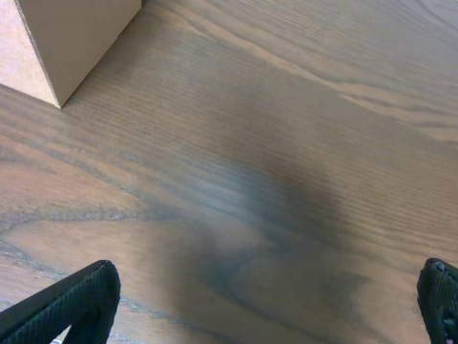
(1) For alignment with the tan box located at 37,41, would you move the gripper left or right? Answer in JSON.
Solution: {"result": "left"}
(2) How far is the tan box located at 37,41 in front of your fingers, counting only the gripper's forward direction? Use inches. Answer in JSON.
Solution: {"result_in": 4.8}
